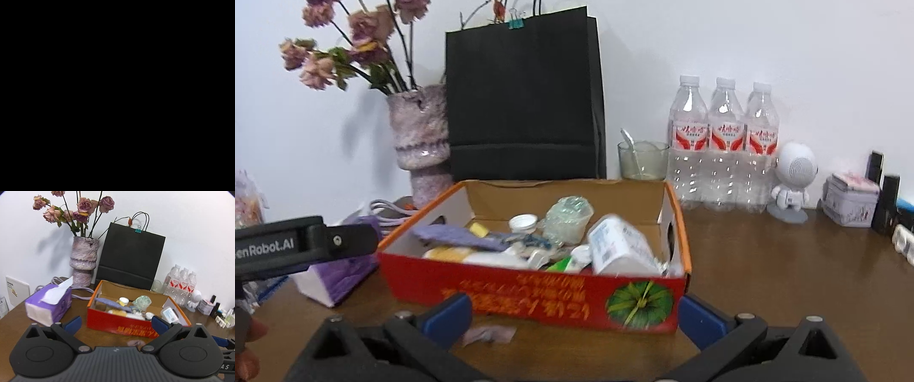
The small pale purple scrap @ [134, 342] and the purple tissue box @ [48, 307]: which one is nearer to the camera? The purple tissue box.
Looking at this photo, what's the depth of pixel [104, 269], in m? About 0.475 metres.
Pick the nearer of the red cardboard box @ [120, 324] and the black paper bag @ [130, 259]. The red cardboard box.
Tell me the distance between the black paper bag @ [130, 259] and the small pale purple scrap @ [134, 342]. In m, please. About 0.329 metres.
